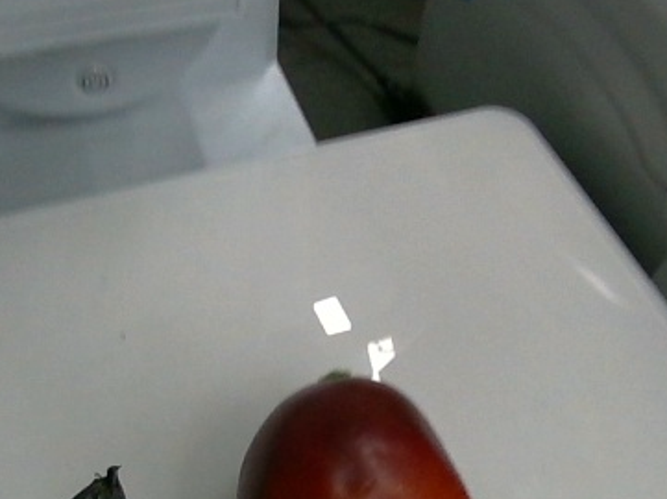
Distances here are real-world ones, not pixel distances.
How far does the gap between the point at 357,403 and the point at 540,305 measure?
118 mm

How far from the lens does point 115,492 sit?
96 mm

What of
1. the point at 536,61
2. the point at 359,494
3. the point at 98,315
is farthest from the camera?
the point at 536,61

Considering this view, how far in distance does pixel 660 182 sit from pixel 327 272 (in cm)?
13.9

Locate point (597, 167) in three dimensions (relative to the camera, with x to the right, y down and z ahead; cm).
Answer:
(11.5, -3.6, 32.4)

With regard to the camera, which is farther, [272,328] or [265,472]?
[272,328]

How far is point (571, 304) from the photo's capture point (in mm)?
275

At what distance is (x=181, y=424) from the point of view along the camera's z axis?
232mm

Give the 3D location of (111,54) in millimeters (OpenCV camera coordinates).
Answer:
(-88, -77, 306)

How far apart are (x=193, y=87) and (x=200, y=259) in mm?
95

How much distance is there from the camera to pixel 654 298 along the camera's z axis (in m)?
0.27

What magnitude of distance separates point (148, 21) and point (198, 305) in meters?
0.12

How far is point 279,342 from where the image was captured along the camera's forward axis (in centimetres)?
25.4

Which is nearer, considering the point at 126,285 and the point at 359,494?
the point at 359,494

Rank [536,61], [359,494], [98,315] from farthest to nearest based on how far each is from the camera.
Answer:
[536,61], [98,315], [359,494]

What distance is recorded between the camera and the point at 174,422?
0.762 feet

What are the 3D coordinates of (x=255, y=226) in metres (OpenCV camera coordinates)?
(-0.029, -0.008, 0.280)

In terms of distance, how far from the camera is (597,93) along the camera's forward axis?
0.989 ft

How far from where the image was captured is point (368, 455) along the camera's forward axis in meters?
0.17

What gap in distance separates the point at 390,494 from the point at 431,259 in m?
0.13

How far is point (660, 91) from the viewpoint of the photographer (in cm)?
28.1

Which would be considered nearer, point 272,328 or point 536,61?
point 272,328

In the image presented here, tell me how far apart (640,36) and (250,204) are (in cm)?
15.8
